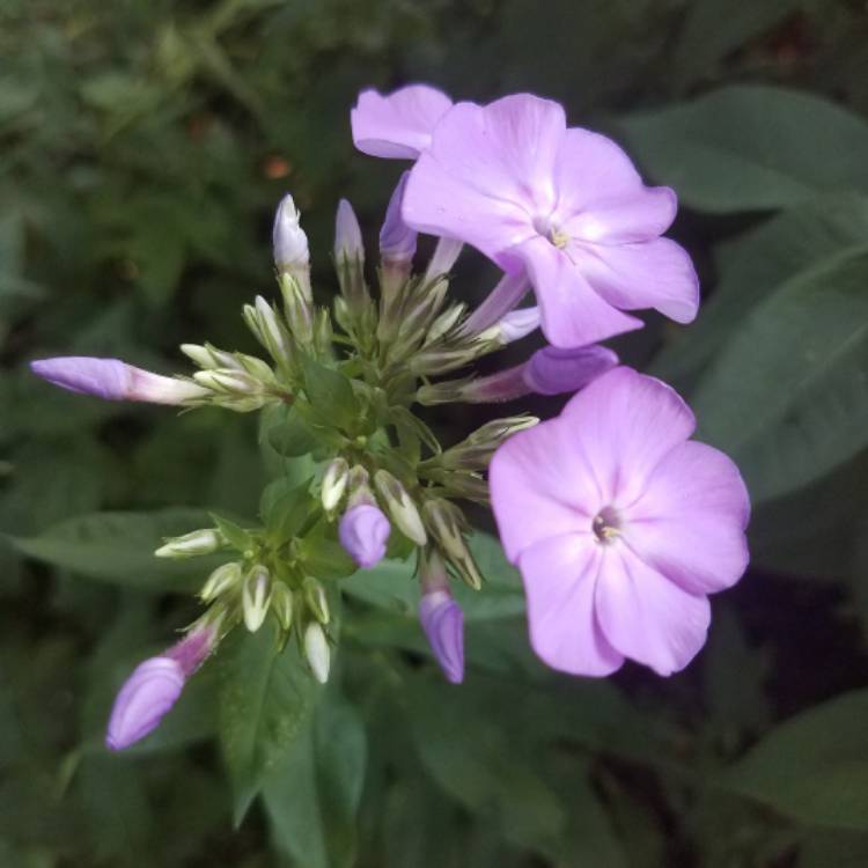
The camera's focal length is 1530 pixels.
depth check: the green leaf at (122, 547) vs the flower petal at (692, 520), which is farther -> The green leaf is the more distant one.
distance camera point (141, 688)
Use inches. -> Its depth is about 5.1 inches.
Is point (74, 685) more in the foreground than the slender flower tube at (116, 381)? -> No.
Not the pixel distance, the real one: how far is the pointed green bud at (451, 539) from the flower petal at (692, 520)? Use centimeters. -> My estimate is 2.3 centimeters.
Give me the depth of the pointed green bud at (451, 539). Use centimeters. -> Maybe 14.2 centimeters.
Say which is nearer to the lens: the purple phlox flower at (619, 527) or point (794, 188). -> Closer: the purple phlox flower at (619, 527)
